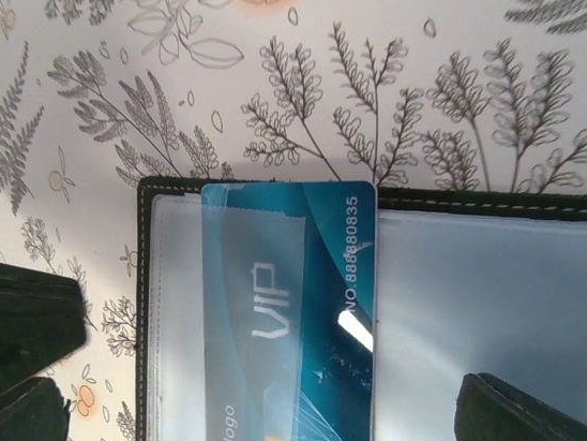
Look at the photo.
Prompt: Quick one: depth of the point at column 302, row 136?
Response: Around 12.9 centimeters

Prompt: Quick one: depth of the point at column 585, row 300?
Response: Around 9.7 centimeters

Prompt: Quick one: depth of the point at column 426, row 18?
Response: Around 11.4 centimeters

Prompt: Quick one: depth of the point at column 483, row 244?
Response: Around 10.5 centimeters

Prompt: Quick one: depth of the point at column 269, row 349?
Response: Around 12.4 centimeters

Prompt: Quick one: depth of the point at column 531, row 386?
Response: Around 9.9 centimeters

